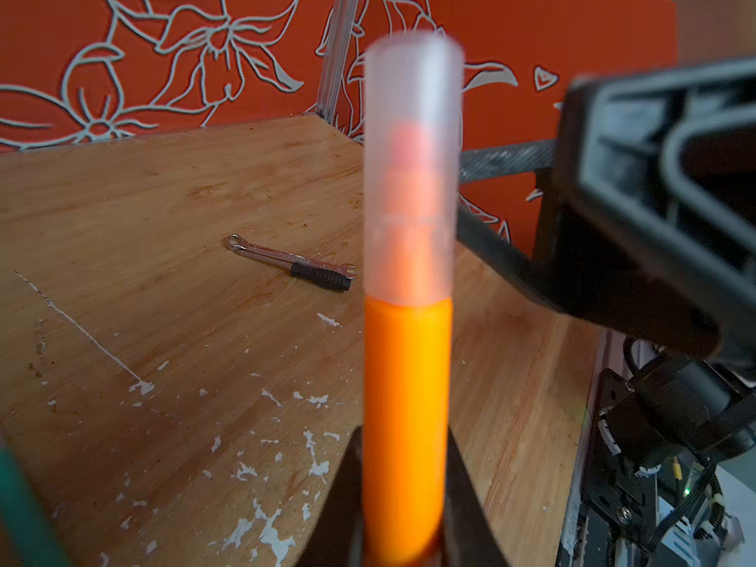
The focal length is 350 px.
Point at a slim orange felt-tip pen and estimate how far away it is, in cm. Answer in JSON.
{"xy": [415, 70], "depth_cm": 4.7}
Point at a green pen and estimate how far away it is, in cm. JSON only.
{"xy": [17, 506], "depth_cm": 21.2}
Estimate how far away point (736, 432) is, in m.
0.296
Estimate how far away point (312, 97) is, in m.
0.823
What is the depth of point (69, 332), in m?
0.301
